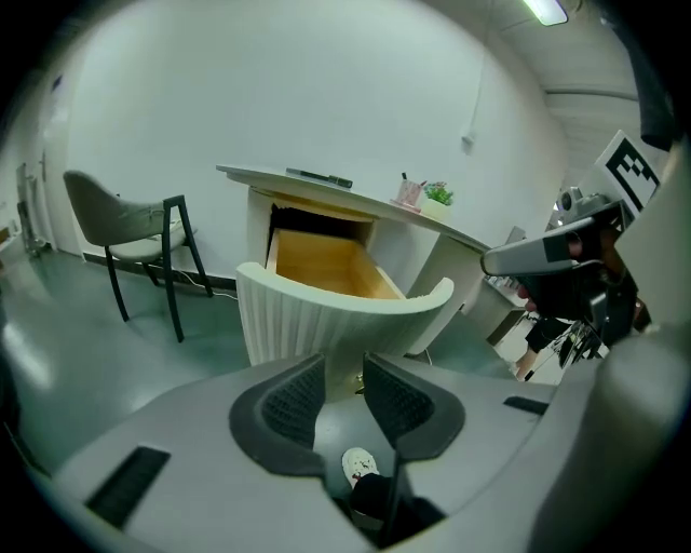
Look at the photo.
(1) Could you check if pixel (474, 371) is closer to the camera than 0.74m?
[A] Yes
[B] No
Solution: B
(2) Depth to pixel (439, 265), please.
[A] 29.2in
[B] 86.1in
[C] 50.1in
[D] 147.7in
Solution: A
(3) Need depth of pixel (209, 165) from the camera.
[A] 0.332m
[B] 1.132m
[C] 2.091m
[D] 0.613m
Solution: D
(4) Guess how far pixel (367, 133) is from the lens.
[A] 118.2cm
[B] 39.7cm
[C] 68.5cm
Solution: C
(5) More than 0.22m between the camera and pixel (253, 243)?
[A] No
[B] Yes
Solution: B
